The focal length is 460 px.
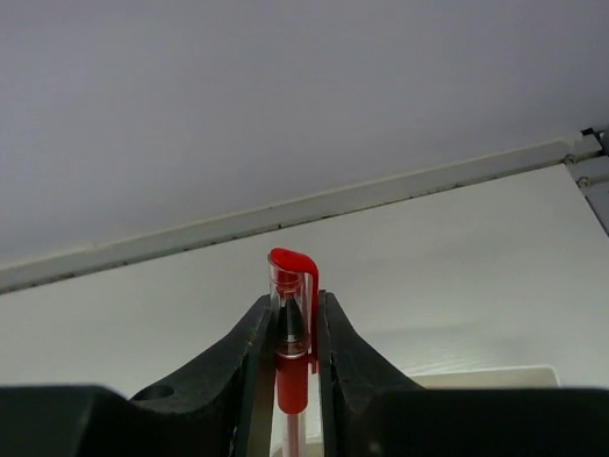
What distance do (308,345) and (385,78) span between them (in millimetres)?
298

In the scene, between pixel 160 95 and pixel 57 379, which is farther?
pixel 57 379

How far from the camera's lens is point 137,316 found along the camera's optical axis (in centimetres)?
42.4

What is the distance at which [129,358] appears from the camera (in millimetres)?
404

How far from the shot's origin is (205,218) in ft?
1.611

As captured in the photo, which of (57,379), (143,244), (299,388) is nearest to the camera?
(299,388)

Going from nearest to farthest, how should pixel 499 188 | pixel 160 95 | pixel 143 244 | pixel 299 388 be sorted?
pixel 299 388, pixel 160 95, pixel 499 188, pixel 143 244

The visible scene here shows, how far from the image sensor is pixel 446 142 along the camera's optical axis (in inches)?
18.03

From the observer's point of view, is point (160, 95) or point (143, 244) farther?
point (143, 244)

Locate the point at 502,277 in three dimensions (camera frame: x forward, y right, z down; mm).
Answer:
(395, 173, 43)

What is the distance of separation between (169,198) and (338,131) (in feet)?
0.582

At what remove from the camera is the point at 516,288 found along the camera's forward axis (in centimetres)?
38.7

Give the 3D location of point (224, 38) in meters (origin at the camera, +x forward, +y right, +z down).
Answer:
(0.323, -0.055, -0.131)

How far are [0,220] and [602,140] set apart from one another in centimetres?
61.1

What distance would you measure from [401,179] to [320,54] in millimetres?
176

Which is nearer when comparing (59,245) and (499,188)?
(499,188)

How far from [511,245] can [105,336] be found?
0.379 metres

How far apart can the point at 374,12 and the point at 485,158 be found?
22.3 cm

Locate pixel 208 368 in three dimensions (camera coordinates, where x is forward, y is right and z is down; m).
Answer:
(0.088, -0.018, 0.027)

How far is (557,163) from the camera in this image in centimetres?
46.5

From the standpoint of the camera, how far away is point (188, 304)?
0.424 meters

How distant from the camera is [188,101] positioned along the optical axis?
363 millimetres

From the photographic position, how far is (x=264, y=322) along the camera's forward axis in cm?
11.5
